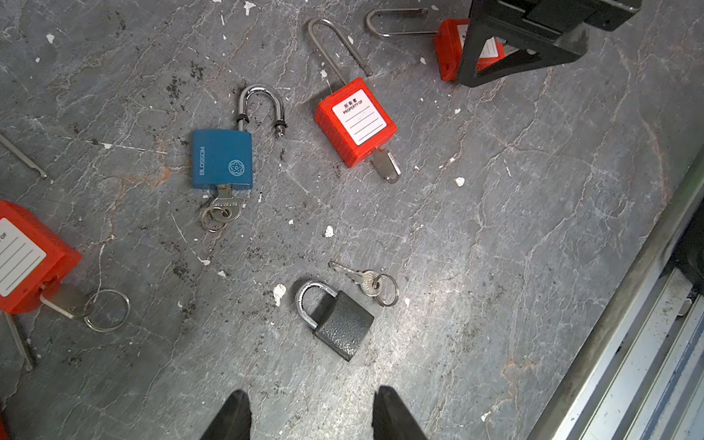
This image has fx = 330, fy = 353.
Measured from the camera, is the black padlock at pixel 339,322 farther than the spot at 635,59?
no

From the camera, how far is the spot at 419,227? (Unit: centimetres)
Roughly 24.8 cm from the viewpoint.

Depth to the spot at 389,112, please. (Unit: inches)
Roughly 10.2 in from the viewpoint.

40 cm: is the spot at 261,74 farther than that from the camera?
no

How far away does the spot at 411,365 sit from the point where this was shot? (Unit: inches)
Close to 9.0 in.

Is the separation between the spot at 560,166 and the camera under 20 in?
yes

